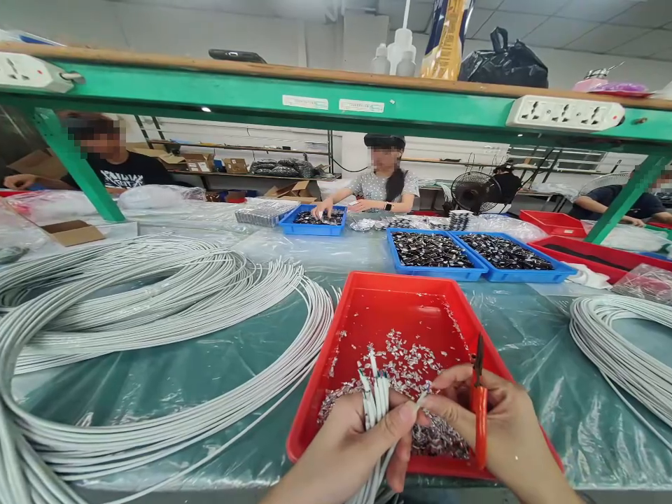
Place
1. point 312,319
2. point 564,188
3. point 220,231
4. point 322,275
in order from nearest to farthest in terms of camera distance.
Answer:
point 312,319 → point 322,275 → point 220,231 → point 564,188

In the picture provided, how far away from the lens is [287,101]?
37.7 cm

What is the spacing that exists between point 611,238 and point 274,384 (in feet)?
4.52

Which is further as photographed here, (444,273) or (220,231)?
(220,231)

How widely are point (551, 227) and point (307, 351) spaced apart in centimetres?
128.1

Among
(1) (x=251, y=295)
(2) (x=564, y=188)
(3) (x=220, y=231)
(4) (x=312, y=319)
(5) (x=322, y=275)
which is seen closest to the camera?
(4) (x=312, y=319)

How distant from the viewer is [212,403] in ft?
0.97

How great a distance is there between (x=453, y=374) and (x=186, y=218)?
3.819 ft

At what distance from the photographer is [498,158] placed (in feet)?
8.32

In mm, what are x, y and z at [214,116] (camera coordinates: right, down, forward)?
(-340, -515, 698)

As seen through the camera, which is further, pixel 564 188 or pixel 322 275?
pixel 564 188

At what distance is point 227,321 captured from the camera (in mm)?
441

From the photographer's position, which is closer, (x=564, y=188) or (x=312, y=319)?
(x=312, y=319)

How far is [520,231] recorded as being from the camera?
0.74 m

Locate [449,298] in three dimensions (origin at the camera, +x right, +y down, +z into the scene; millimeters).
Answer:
(264, 145, 469)

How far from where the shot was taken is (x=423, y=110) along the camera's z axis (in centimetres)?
35.3

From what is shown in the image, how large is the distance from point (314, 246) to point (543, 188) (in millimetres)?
3554

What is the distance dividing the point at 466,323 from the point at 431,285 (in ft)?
0.49

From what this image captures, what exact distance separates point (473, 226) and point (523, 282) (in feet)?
1.52

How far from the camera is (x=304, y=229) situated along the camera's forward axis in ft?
2.88

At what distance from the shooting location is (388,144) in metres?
0.98

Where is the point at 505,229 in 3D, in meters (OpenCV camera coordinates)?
(0.689, -0.123, 0.779)

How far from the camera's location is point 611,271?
1.675 ft
